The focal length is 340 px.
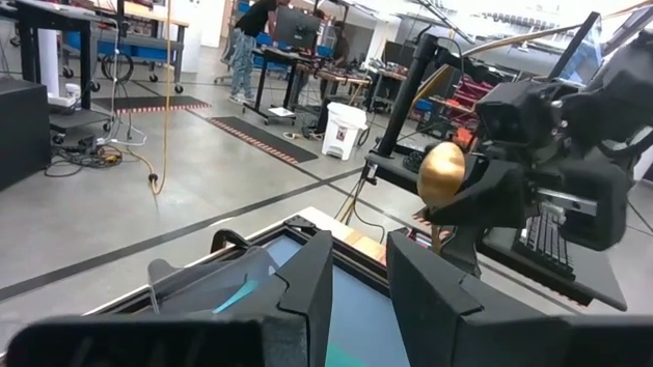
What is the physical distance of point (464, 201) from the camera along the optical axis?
10.74 inches

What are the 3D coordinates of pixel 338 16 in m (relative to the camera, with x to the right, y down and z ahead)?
(0.216, -2.870, 5.753)

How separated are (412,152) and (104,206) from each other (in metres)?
1.963

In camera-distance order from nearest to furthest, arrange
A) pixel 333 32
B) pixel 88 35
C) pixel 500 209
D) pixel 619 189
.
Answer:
pixel 619 189
pixel 500 209
pixel 88 35
pixel 333 32

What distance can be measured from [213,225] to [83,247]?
2.327 ft

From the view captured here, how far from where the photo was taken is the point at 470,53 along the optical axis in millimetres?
997

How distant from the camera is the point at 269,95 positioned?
17.934 feet

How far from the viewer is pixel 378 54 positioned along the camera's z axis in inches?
244.43

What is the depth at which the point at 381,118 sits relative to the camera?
21.566ft

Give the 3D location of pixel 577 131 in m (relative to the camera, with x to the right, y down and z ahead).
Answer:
(0.224, -0.047, 0.294)

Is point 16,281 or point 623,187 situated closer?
point 623,187

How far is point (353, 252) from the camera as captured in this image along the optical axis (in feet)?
2.599

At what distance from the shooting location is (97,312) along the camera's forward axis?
1.570 ft

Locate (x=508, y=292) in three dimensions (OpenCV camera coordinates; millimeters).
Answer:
(1278, 770, 2325)

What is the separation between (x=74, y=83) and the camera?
3.235 metres

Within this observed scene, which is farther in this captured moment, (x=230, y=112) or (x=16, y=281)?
(x=230, y=112)

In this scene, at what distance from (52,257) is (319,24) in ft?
12.361

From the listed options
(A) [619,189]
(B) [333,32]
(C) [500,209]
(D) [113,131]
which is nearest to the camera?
(A) [619,189]

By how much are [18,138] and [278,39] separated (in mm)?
2940

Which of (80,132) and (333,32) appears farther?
(333,32)

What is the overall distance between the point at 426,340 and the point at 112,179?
9.192 ft

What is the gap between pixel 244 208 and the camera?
2528mm

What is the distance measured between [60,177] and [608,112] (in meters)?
2.832
